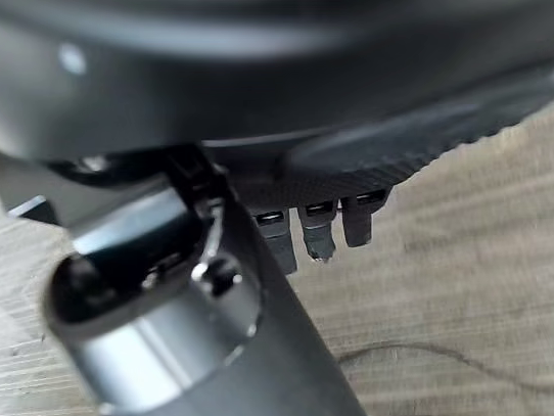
<question>how far away is point (494, 316) from the camera in this shot
Measure in millimeters. Reply in plain English.</question>
<answer>Relative to the camera, point (494, 316) sits at a depth of 492 mm.</answer>
<question>What's the depth of point (479, 192) in this frame? Measure in millimeters. Reply in plain English.</question>
<answer>Point (479, 192) is at a depth of 533 mm.</answer>
<question>closer one? point (260, 181) / point (533, 288)
Reply in plain English.</question>
<answer>In the comparison between point (260, 181) and point (533, 288), the closer to the camera is point (260, 181).</answer>
<question>How far does point (332, 335) lie from the point of view of this shot? Measure in millimeters. Reply in plain English.</question>
<answer>From the viewpoint of this photo, point (332, 335) is 565 mm away.</answer>
<question>What's the camera depth reading for point (445, 200)? Measure in millimeters. Reply in plain English.</question>
<answer>The picture puts point (445, 200) at a depth of 549 mm.</answer>
<question>Point (478, 377) — depth? Measure in millimeters. Reply in plain English.</question>
<answer>The z-distance from the camera to point (478, 377) is 481 mm.</answer>
